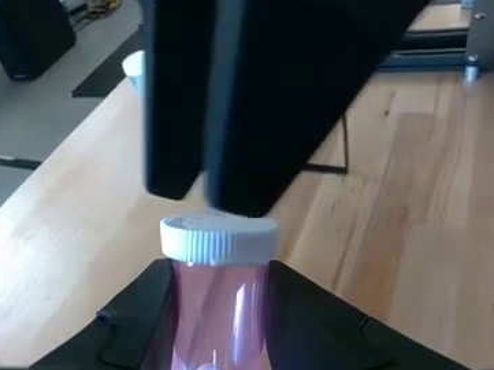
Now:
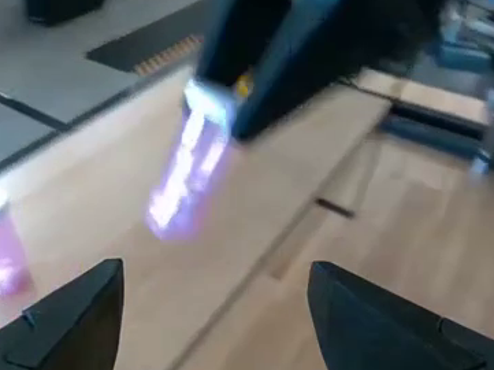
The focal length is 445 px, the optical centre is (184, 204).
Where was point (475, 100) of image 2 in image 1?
[449, 6]
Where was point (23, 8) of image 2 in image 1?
[4, 71]
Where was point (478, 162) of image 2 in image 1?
[469, 70]
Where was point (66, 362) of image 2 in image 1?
on the gripper
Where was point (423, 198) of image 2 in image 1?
[418, 127]
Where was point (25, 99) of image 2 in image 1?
[28, 155]
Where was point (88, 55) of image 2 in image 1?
[73, 93]
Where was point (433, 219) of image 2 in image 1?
[434, 147]
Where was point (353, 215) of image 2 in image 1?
[347, 171]
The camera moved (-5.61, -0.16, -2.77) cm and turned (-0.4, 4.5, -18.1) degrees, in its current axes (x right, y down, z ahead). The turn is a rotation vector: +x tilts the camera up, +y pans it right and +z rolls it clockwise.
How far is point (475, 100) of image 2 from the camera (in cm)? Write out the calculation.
Same point in image 1: (449, 6)
Lens distortion: small
With the camera's turn undone = (449, 6) rotated by (0.4, -4.5, 18.1) degrees = (450, 94)
Shift in x = 450 - 475 = -25 px
Pixels from centre = 450 - 184 = 266 px
Depth = (focal length * move right - pixels from centre * move ahead) / shift = (445 * (-5.61) - 266 * (-2.77)) / (-25) = (-2496.45 - (-736.82)) / (-25) = -1759.63 / (-25) = 70.4 cm
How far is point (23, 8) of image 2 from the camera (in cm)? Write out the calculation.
Same point in image 1: (4, 71)
Lens distortion: small
With the camera's turn undone = (4, 71) rotated by (0.4, -4.5, 18.1) degrees = (15, 7)
Shift in x = 15 - 23 = -8 px, too small to triangulate
Estimated depth ≈ 347.7 cm
